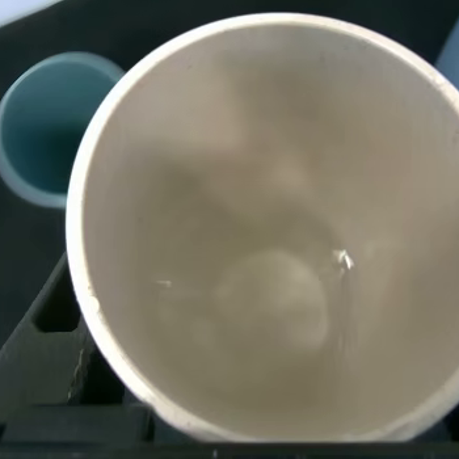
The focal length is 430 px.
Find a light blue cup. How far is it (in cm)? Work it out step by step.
Pixel: (53, 99)
Edges: (15, 192), (77, 52)
Span in pixels = √((77 - 15)² + (192 - 52)²) = 153 px
Actual span ≈ 7.2 cm
Distance = focal length · actual span / span in pixels = 430 · 7.2 / 153 = 20.2 cm
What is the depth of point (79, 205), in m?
0.07
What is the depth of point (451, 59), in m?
0.20
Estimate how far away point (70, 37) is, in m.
0.32
